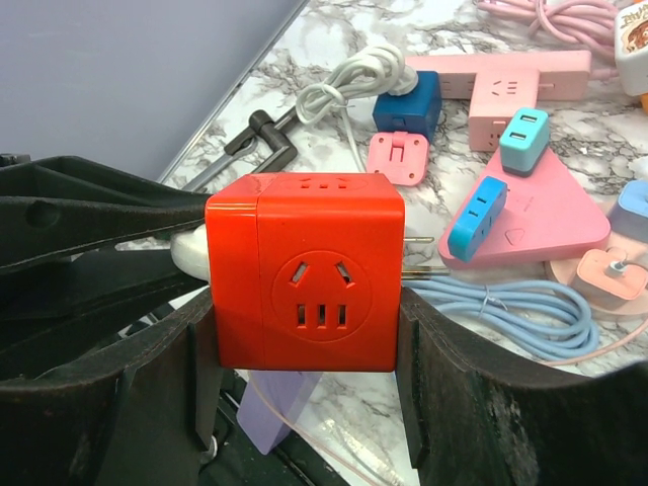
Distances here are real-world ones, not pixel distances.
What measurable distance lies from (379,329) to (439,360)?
1.36 inches

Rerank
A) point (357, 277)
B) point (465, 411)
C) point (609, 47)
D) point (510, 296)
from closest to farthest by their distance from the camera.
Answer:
1. point (465, 411)
2. point (357, 277)
3. point (510, 296)
4. point (609, 47)

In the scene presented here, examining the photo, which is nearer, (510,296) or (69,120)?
(510,296)

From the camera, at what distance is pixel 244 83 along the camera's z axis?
0.61 meters

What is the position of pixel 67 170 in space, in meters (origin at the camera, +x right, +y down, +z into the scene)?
(-0.110, -0.032, 0.167)

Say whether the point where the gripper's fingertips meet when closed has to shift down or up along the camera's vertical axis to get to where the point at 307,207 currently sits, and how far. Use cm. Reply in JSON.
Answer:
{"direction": "up", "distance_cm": 3.0}

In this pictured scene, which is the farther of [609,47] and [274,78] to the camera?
[274,78]

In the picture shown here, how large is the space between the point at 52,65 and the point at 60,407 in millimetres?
564

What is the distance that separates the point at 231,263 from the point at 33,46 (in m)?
0.51

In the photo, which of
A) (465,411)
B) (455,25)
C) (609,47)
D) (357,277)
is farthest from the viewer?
(455,25)

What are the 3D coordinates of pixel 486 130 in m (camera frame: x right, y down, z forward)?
(0.161, -0.116, 0.399)

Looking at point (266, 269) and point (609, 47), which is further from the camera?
point (609, 47)

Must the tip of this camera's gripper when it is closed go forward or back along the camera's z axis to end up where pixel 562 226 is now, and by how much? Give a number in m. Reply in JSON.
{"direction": "forward", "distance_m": 0.174}

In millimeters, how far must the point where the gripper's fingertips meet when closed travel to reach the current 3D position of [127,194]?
88

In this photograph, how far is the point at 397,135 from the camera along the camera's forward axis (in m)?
0.44

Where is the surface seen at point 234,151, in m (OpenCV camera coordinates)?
(-0.128, -0.129, 0.549)

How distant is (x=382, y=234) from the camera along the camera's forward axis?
0.11 m

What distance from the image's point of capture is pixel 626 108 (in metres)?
0.40

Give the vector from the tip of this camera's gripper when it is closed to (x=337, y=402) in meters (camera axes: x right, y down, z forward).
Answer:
(0.017, 0.137, 0.246)

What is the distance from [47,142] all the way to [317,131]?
1.147ft

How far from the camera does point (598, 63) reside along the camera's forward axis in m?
0.39

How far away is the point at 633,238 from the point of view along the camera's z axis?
32.3 centimetres

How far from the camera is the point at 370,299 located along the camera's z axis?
0.12 metres

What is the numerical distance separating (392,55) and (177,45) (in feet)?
1.17

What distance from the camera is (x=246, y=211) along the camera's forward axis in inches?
4.44

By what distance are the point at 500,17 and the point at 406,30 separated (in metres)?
0.12

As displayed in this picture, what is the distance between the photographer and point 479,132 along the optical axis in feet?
1.33
